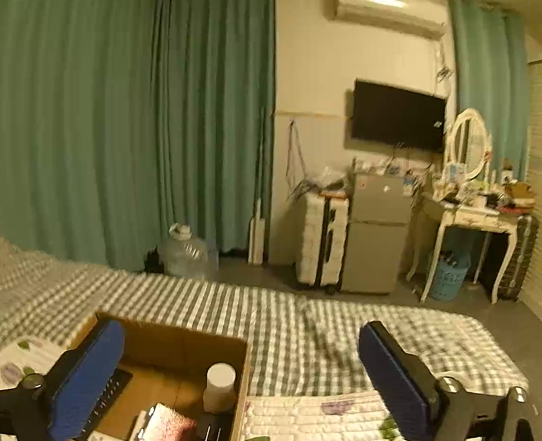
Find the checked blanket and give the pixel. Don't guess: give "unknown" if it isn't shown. (x=289, y=325)
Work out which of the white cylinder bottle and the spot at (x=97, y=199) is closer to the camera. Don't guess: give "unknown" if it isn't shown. the white cylinder bottle
